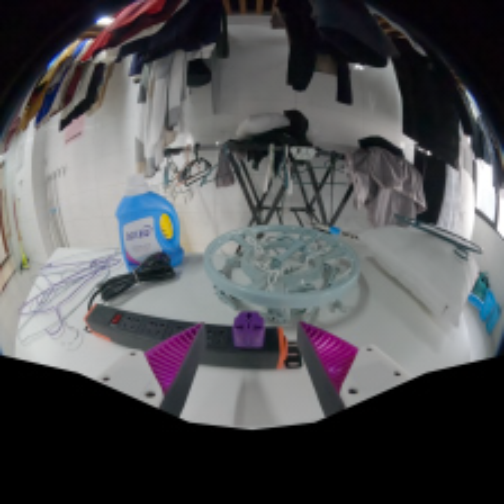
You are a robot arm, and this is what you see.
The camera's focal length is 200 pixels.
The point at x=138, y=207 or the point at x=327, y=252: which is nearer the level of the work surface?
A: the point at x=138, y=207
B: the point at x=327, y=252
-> B
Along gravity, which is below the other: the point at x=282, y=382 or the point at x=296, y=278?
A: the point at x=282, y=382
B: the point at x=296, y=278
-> A
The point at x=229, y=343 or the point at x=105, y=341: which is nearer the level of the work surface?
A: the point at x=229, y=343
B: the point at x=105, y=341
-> B
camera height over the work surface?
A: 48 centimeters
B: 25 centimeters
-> B
